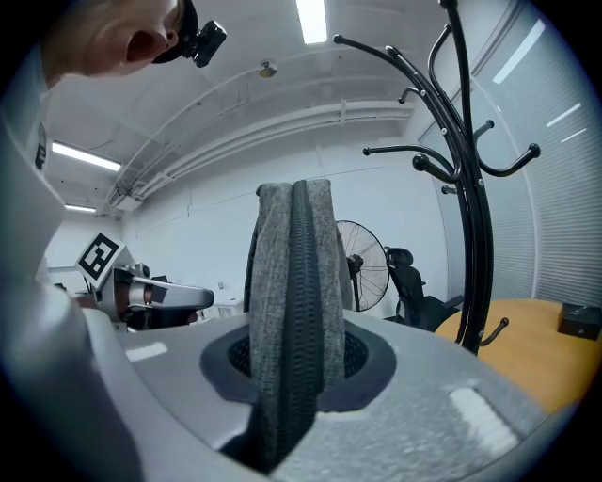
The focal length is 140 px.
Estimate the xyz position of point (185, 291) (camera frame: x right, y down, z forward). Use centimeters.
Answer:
(-13.8, 6.6, 13.7)

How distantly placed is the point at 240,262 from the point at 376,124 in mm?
2850

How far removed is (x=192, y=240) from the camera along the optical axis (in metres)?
2.063

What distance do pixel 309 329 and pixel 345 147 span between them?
86.03 inches

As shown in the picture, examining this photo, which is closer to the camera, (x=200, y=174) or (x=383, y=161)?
(x=383, y=161)

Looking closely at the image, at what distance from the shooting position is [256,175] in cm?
191.2

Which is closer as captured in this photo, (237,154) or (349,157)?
(349,157)

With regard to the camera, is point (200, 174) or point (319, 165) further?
point (200, 174)

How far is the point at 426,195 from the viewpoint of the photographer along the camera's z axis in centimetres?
145.3

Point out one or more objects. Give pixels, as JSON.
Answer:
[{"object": "rack", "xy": [475, 235]}]

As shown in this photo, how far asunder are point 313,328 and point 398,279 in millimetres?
1375

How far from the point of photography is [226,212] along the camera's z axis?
1962 mm

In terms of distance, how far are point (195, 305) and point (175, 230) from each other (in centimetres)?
301.9

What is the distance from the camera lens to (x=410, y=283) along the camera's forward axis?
89.6cm

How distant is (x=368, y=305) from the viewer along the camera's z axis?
1.055 m

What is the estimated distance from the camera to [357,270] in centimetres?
110.2

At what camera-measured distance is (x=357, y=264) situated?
3.608 feet

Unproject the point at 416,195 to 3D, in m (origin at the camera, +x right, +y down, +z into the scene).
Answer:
(1.481, -0.533, 1.496)
